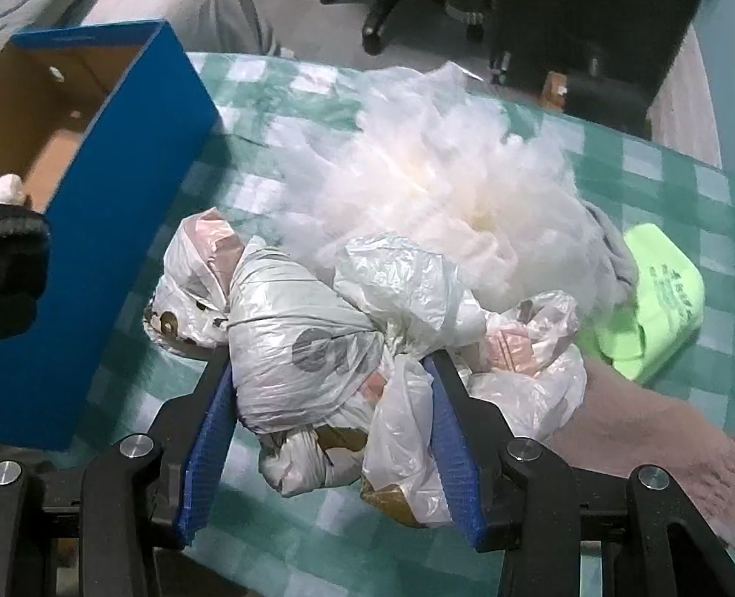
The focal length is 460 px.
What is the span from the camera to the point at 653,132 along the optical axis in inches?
37.55

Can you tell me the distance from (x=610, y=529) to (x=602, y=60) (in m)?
1.177

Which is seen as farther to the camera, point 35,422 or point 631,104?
point 631,104

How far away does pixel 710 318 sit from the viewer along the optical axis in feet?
0.846

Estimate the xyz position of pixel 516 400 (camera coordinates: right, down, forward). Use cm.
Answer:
(3.9, 2.7, 11.4)

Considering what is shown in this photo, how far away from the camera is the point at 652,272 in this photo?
269mm

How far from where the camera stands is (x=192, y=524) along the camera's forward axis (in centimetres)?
6.8

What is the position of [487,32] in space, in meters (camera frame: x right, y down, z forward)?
(0.396, -0.816, 1.223)

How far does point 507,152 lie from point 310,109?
21.9 cm

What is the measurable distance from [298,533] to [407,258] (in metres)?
0.207

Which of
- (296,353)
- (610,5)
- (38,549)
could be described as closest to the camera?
(38,549)

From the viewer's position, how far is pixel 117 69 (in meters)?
0.311

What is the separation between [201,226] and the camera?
121 millimetres

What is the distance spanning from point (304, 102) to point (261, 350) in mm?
295

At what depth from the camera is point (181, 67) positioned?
0.282 m

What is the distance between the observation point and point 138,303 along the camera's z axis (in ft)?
1.005

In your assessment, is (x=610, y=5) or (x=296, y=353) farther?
(x=610, y=5)

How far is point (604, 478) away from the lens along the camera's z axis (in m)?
0.077

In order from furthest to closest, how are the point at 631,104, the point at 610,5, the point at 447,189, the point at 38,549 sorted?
the point at 631,104, the point at 610,5, the point at 447,189, the point at 38,549

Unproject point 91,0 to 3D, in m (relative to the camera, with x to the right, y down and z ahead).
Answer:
(-0.734, -0.787, 0.865)

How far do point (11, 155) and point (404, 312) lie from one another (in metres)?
0.462

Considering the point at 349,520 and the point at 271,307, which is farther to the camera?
the point at 349,520

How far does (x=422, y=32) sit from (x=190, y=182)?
1.239 metres
